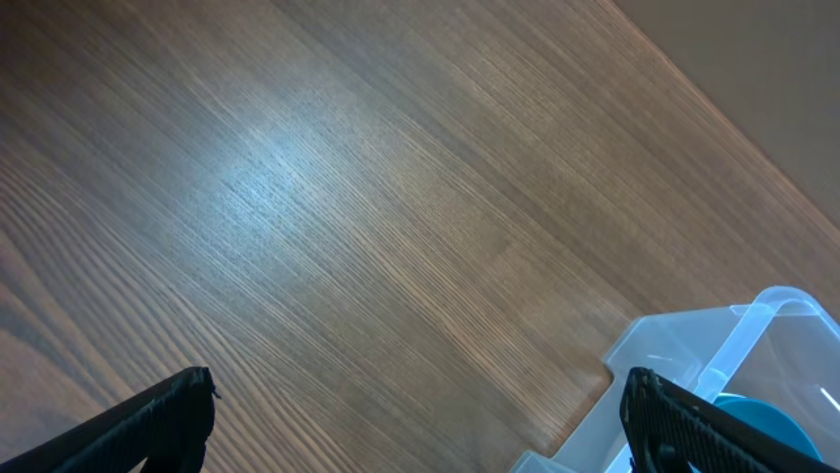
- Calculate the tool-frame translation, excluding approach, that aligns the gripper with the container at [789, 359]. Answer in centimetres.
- right: 27.0 centimetres and down: 14.4 centimetres
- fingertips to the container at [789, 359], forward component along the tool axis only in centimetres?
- 16.8 centimetres
